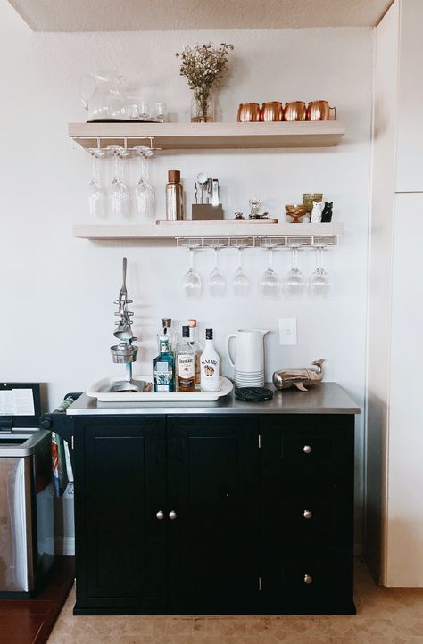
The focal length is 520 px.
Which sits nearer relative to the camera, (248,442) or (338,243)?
(248,442)

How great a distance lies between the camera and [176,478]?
2.16 m

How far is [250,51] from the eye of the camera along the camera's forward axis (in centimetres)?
248

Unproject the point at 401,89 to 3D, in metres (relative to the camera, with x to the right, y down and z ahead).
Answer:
(0.79, -0.97, 2.16)

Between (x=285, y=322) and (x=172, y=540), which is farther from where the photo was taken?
(x=285, y=322)

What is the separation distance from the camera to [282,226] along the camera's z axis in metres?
2.29

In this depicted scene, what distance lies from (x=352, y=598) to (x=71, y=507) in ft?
4.63

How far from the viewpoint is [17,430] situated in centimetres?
260

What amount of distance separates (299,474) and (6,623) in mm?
1369

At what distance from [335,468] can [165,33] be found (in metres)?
2.14

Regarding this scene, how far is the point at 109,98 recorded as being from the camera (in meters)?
2.36

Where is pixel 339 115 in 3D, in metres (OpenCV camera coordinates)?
(0.61, -0.99, 2.49)

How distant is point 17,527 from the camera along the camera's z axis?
2.31 meters

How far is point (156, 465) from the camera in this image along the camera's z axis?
2.16 m

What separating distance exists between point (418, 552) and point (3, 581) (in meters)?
1.86

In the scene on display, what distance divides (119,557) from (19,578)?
515 mm

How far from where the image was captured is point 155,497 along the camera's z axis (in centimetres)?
217

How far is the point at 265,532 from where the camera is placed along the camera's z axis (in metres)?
2.16

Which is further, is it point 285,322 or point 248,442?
point 285,322

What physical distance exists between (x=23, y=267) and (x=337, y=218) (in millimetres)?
1569

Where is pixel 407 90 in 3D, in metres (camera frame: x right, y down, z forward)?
(0.82, -0.96, 2.16)
